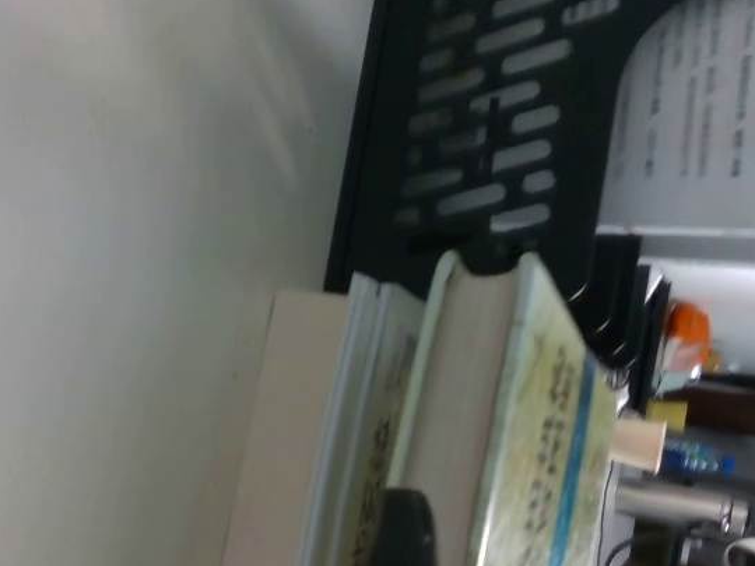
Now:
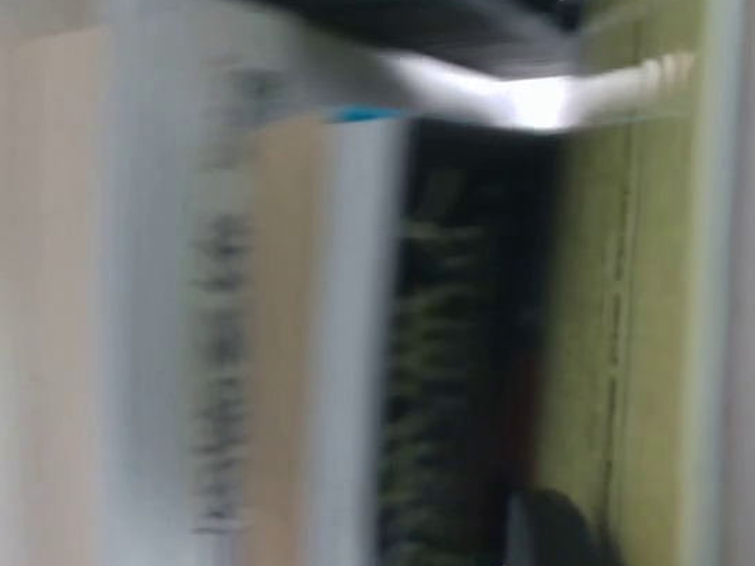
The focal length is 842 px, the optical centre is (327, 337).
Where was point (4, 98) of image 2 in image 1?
[275, 331]
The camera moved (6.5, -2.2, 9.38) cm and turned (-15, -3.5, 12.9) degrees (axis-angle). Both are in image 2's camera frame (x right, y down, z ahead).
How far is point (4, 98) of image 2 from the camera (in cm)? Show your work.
In image 1: (275, 331)
Lens distortion: small
With the camera's turn undone = (275, 331) rotated by (15, 3.5, -12.9) degrees = (300, 114)
Shift in x = 300 - 4 = 296 px
Pixels from centre = 300 - 327 = -27 px
Depth = (focal length * move right - pixels from centre * move ahead) / shift = (842 * 6.5 - (-27) * 9.38) / 296 = (5473 - (-253.26)) / 296 = 5726.26 / 296 = 19.3 cm
